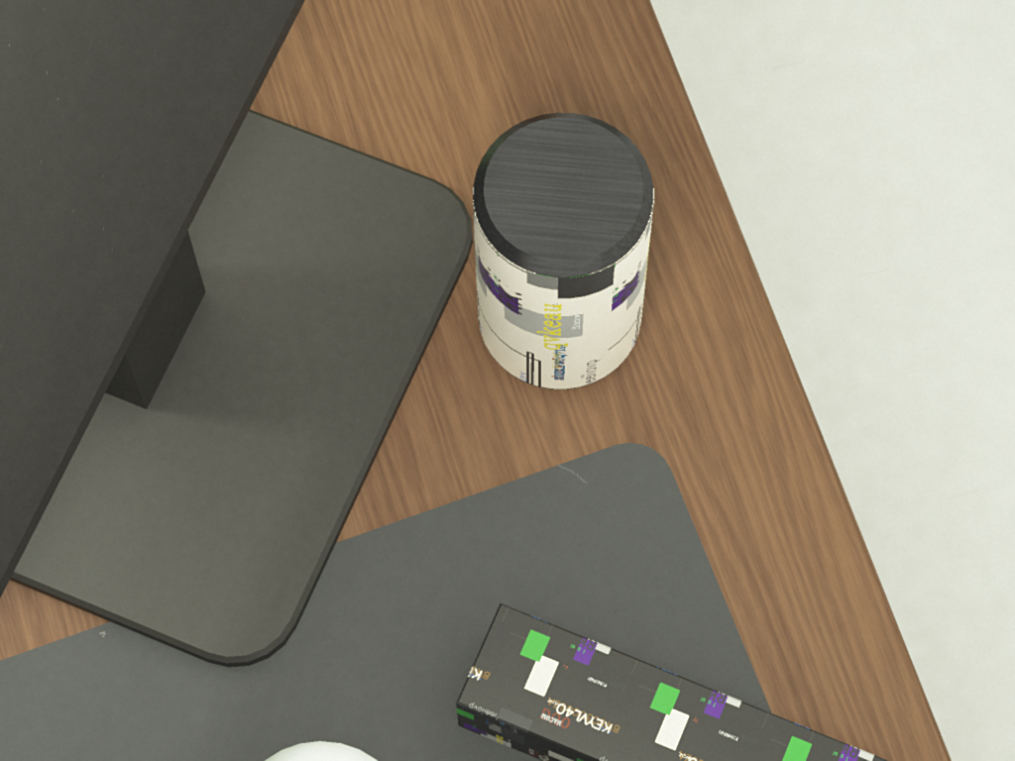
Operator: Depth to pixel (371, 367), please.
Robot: 1049 mm.
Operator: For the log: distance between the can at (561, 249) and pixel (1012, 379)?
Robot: 917 mm.
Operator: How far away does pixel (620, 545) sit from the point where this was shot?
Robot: 1032 mm.
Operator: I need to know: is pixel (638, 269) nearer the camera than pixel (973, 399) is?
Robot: Yes.
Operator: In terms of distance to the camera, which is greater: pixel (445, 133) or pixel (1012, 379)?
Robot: Pixel (1012, 379).
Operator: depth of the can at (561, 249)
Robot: 946 mm.
